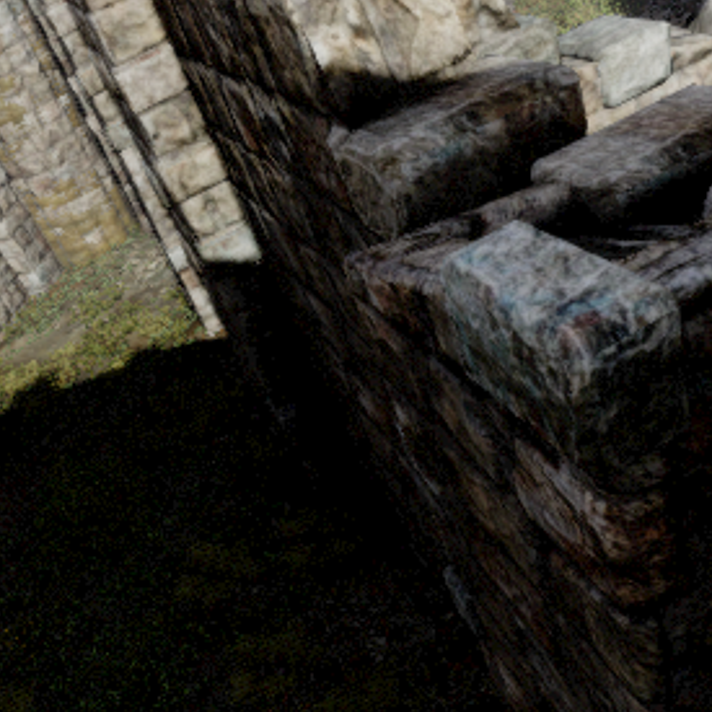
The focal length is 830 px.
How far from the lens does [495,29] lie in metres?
6.86

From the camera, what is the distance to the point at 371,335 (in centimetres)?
267

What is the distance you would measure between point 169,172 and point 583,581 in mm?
4786

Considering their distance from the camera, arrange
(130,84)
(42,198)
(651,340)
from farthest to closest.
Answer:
(42,198)
(130,84)
(651,340)

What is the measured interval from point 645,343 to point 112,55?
199 inches

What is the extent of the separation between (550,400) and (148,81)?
4.92 metres

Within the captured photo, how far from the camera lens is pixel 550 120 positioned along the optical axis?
3.04m

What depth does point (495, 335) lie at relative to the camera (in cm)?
159

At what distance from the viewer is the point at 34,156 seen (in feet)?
47.6

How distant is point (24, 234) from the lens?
1491 centimetres

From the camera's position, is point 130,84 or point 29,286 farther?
point 29,286

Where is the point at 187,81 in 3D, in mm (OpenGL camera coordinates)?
(-1170, 1837, -5742)

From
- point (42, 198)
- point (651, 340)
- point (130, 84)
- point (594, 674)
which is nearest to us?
point (651, 340)

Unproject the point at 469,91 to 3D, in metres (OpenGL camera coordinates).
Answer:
(0.40, 0.94, -3.16)

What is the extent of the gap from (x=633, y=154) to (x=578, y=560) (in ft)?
4.25

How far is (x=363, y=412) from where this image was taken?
5.74 metres

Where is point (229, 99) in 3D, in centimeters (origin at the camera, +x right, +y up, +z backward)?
(-75, 144, -484)

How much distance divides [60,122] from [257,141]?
1116cm

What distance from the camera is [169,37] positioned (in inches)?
219

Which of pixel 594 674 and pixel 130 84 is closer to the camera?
pixel 594 674

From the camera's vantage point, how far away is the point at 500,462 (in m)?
2.05

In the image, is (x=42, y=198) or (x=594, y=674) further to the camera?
(x=42, y=198)

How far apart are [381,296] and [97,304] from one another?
1183cm
